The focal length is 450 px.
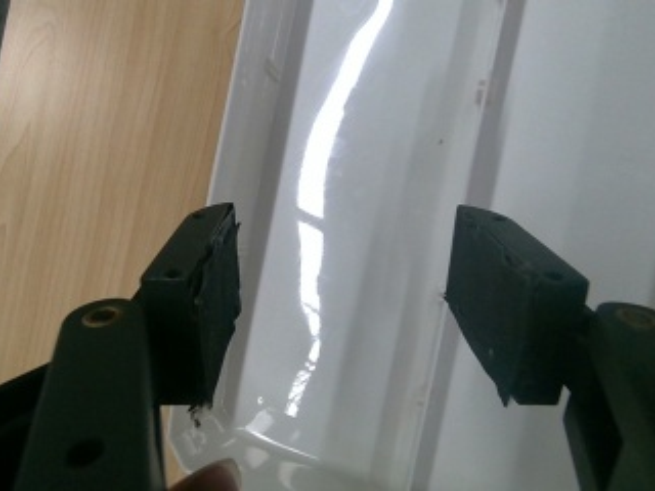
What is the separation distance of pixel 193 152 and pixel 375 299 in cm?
20.5

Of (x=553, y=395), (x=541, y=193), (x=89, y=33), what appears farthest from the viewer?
(x=89, y=33)

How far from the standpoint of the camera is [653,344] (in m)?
0.069

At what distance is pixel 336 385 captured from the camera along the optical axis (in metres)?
0.168

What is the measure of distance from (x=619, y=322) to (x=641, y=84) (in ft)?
0.362

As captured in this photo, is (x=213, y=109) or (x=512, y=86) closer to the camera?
(x=512, y=86)

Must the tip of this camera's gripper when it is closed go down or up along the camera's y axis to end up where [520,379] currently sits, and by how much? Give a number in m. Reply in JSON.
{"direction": "down", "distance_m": 0.029}

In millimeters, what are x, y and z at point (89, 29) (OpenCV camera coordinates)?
(-186, -168, 339)

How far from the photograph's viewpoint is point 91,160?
0.336 meters

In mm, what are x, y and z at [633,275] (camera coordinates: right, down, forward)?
(99, 10, 145)

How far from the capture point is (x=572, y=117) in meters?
0.150

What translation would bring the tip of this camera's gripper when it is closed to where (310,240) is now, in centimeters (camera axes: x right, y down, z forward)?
(-0.9, 0.3, 6.6)

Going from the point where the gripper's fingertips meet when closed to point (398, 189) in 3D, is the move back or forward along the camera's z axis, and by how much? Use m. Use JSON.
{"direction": "forward", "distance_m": 0.058}

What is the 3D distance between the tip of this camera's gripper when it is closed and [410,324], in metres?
0.070

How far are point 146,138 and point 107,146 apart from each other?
0.114 feet

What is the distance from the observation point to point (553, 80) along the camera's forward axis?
15.2 cm

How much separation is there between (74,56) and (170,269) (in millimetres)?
349

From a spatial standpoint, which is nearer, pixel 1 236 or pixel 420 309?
pixel 420 309

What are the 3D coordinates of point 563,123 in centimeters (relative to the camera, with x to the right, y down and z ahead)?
(8.0, -4.1, 15.1)

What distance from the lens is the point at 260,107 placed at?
172mm

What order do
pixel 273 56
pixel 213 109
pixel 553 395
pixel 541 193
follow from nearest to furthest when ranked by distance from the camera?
1. pixel 553 395
2. pixel 541 193
3. pixel 273 56
4. pixel 213 109

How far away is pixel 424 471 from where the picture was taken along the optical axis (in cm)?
15.9

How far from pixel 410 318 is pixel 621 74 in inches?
4.21

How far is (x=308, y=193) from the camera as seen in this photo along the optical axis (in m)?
0.174

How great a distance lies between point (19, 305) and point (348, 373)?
12.43 inches

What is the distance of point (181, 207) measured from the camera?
12.46 inches

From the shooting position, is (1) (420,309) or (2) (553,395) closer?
(2) (553,395)
